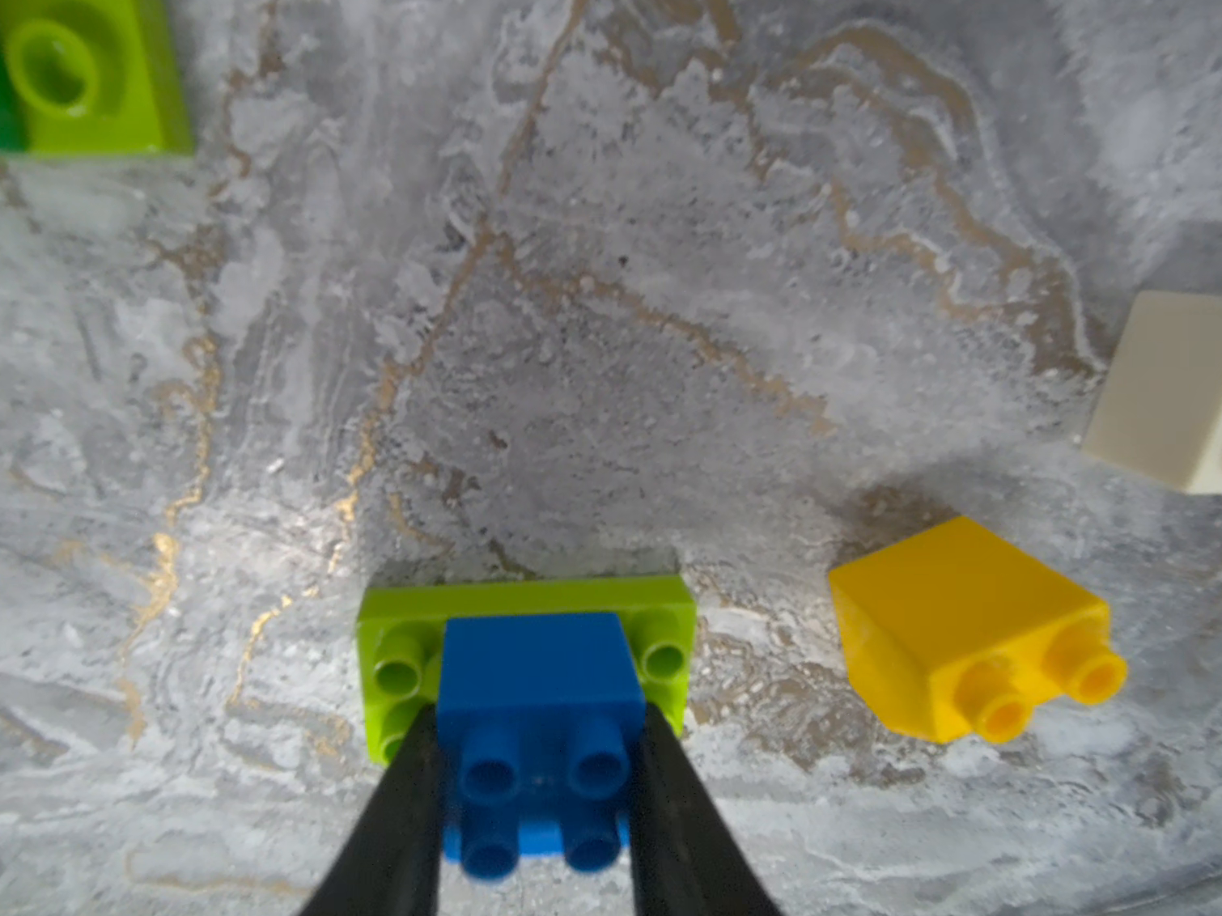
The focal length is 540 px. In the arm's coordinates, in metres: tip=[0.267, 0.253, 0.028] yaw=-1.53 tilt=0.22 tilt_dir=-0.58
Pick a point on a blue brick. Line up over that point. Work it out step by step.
Blue brick: at (537, 689)
Spot straight below the gripper: (547, 738)
Gap right in the image: about -0.003 m
Gap up in the image: about 0.017 m
Image right, in the arm's axes = (cos(yaw), sin(yaw)) = (cos(-1.53), sin(-1.53)) = (0.041, -0.999)
Image up, in the arm's axes = (-sin(yaw), cos(yaw)) = (0.999, 0.041)
Move = gap right * image right + gap up * image up = -0.003 * (0.041, -0.999) + 0.017 * (0.999, 0.041) = (0.017, 0.004) m
New position = tip + move = (0.267, 0.253) + (0.017, 0.004) = (0.284, 0.257) m
Length of the move = sqrt(0.017^2 + 0.004^2) = 0.017 m
Lined up before the move (within 0.02 m)? 0.017 < 0.02, so yes
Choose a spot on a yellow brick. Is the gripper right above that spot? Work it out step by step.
Yellow brick: at (974, 634)
Spot straight below the gripper: (547, 738)
Gap right in the image: about 0.073 m
Gap up in the image: about 0.018 m
Image right, in the arm's axes = (cos(yaw), sin(yaw)) = (cos(-1.53), sin(-1.53)) = (0.041, -0.999)
Image up, in the arm's axes = (-sin(yaw), cos(yaw)) = (0.999, 0.041)
Move = gap right * image right + gap up * image up = 0.073 * (0.041, -0.999) + 0.018 * (0.999, 0.041) = (0.021, -0.072) m
New position = tip + move = (0.267, 0.253) + (0.021, -0.072) = (0.288, 0.181) m
Length of the move = sqrt(0.021^2 + (-0.072)^2) = 0.075 m
Lined up (within 0.02 m)? 0.075 >= 0.02, so no
